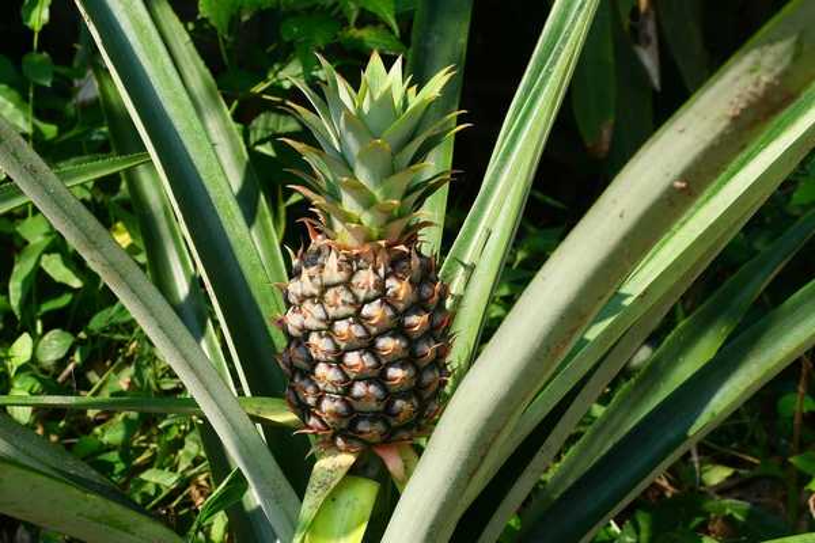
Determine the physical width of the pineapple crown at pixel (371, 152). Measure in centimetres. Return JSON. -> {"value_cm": 12.7}
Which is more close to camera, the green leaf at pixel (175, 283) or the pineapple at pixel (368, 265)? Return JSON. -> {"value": "pineapple"}
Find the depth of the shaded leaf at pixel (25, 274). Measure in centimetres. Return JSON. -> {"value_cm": 152.9}
